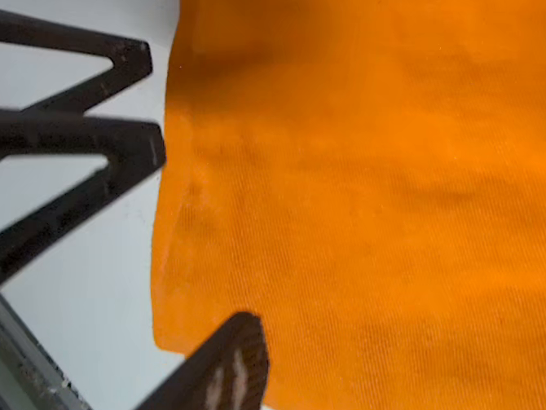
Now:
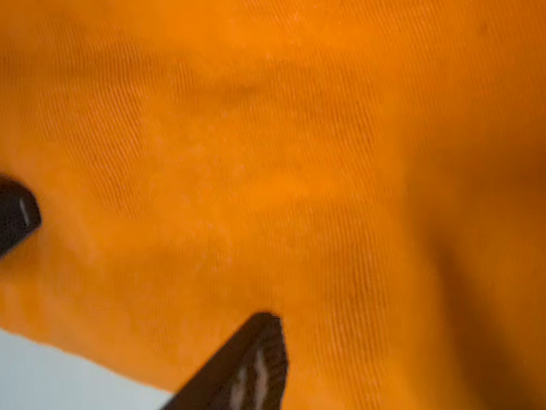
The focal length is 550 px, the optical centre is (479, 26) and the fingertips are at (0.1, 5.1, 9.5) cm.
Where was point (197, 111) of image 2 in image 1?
[412, 209]
